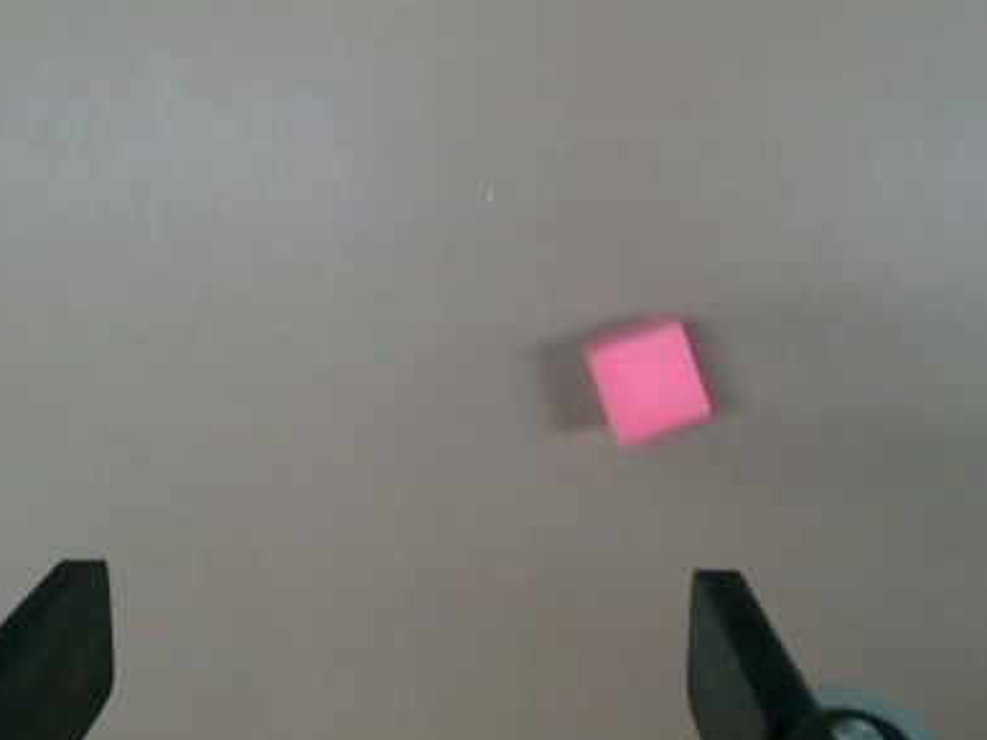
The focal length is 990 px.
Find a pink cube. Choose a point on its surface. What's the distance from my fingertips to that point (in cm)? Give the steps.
Where the fingertips would meet: at (401, 625), depth ≈ 16.4 cm
Pink cube: at (644, 370), depth ≈ 59.7 cm
Ahead = object depth − fingertip depth = 59.7 − 16.4 = 43.3 cm
Right of the fingertips ≈ 12.0 cm
Down from the fingertips ≈ 0.9 cm
Distance = √(ahead² + right² + down²) = √(43.3² + 12.0² + 0.9²) = 44.9 cm
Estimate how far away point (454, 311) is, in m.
0.661
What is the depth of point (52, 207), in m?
0.672
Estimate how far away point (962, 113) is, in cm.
63.9
